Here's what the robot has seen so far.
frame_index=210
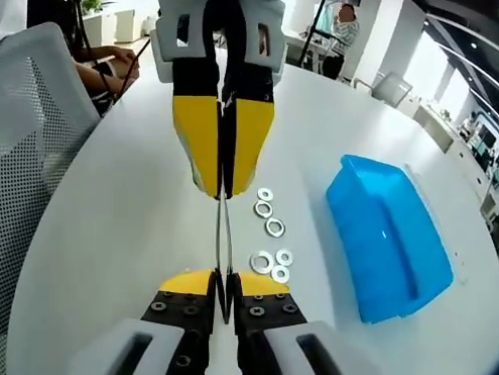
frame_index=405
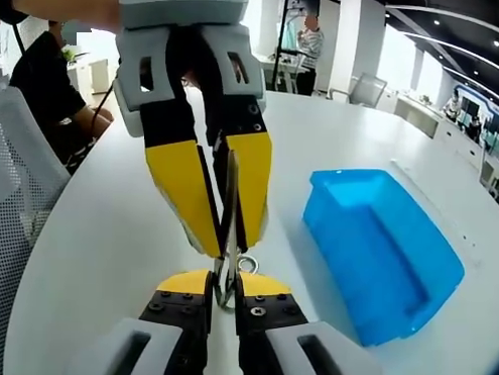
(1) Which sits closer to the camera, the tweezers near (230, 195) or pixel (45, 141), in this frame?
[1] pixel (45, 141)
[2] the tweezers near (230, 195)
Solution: 2
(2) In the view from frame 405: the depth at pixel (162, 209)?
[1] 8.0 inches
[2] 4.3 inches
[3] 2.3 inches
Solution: 1
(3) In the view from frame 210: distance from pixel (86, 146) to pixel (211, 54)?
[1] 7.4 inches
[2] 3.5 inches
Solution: 1
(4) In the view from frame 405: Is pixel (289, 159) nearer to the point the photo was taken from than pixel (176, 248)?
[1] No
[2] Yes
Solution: 1
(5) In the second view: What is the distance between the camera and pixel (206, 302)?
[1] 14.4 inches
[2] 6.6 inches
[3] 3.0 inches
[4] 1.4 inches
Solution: 3
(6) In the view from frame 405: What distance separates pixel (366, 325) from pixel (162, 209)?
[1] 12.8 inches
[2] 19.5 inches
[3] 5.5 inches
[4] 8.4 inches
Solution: 4
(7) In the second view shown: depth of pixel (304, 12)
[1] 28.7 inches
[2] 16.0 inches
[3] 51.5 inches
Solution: 3
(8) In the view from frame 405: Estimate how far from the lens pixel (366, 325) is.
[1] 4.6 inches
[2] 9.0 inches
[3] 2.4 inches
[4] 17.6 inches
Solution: 1
